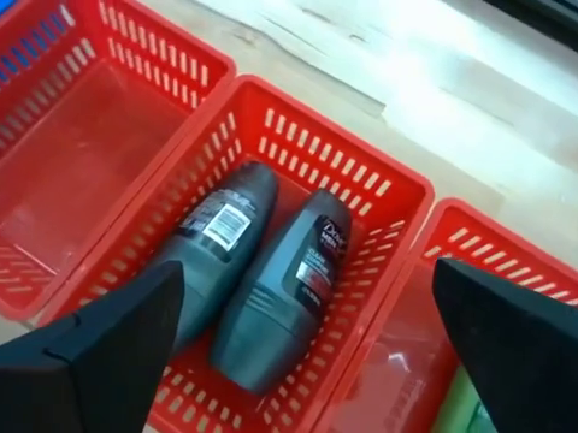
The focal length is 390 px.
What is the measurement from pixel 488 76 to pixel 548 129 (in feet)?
0.186

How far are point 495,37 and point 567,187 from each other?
0.122 metres

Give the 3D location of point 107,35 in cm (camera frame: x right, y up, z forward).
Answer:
(-10.8, 10.8, 23.0)

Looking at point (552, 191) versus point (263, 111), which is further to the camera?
point (552, 191)

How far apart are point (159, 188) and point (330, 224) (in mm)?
88

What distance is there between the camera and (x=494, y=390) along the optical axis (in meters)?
0.085

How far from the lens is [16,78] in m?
0.209

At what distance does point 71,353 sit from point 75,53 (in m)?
0.231

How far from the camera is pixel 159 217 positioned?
0.187 m

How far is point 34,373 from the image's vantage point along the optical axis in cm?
5.0

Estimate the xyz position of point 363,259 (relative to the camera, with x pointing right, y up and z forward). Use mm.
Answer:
(40, -23, 215)

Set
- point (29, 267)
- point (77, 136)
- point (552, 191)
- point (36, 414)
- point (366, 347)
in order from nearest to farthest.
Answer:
point (36, 414) → point (366, 347) → point (29, 267) → point (77, 136) → point (552, 191)

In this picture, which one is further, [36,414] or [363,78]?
[363,78]

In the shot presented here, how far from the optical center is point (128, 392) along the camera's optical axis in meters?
0.075

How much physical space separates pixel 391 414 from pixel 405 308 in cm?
5.7

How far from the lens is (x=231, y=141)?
0.703ft

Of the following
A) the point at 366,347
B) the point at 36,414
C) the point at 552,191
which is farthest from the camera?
the point at 552,191

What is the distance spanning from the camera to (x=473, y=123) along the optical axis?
0.898ft

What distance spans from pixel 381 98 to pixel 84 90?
193 millimetres

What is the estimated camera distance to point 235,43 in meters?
0.269

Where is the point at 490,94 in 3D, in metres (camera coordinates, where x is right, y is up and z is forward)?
(0.144, 0.087, 0.282)

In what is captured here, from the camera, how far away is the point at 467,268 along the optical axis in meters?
0.099

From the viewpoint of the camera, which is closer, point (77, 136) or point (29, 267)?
point (29, 267)
